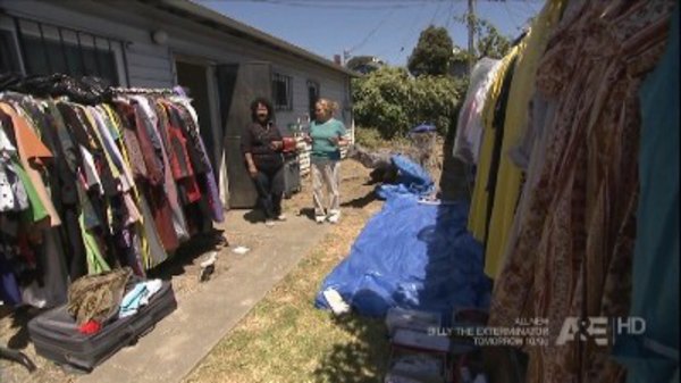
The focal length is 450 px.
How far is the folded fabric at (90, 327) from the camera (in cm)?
324.4
